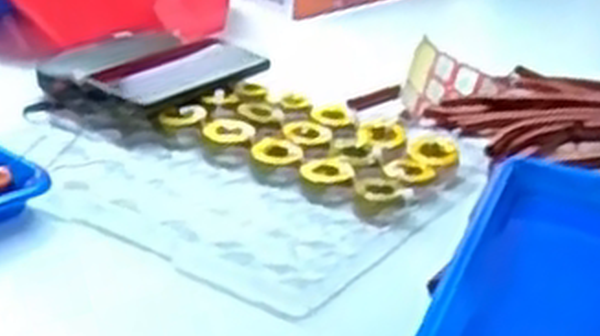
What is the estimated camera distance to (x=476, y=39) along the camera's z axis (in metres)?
1.493

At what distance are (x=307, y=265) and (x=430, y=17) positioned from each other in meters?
0.722

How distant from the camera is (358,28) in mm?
1467

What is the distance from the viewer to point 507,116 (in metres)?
1.080

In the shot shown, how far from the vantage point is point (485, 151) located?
1.008 metres

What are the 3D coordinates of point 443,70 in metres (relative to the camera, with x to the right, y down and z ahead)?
(0.129, -0.088, 1.139)

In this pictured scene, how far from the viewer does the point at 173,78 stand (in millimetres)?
1151

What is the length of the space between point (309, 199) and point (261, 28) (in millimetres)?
469

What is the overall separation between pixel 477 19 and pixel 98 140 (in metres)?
0.670

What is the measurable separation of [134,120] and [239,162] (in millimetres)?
101

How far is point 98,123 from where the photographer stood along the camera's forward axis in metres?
0.983

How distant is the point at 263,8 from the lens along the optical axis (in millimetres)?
1306

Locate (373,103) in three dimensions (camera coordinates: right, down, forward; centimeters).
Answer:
(6.4, -5.6, 109.9)

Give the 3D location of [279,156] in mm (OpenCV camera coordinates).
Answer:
(-16, -8, 957)

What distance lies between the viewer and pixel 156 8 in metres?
1.127

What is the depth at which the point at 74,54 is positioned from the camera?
105.2 centimetres

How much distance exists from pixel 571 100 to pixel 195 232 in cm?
39.5

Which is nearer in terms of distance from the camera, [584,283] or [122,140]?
[584,283]

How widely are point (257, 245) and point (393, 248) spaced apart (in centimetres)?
9.7

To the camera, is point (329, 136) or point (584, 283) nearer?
point (584, 283)
